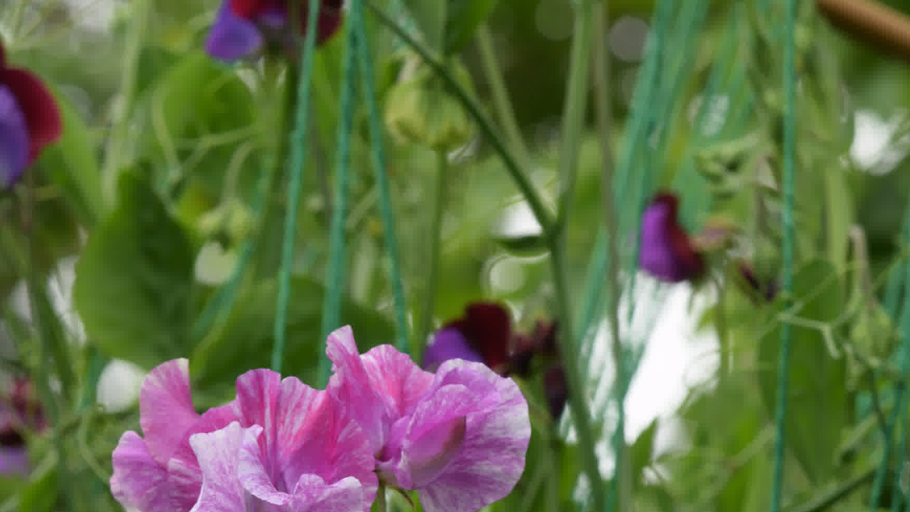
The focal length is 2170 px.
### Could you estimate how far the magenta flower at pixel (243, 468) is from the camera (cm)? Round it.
35 cm or so.

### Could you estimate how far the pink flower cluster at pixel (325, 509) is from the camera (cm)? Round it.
35 cm or so.

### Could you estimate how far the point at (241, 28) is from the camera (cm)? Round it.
56 cm or so.

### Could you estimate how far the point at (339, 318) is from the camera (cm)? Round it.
51 cm or so.

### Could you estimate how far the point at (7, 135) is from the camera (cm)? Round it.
54 cm or so.

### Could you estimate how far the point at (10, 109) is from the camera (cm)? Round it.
54 cm or so.

